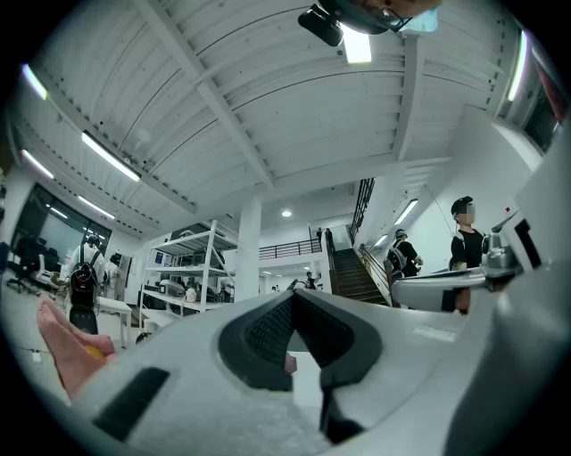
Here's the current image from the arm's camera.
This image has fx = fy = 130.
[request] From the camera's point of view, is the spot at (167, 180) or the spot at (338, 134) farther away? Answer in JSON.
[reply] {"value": "spot at (167, 180)"}
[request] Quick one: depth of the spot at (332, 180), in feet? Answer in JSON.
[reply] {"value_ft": 6.4}
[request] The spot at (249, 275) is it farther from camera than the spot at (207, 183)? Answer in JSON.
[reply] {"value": false}
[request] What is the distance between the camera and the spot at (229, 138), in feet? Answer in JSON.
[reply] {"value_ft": 5.0}
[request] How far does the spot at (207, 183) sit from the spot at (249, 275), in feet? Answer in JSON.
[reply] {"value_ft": 5.9}
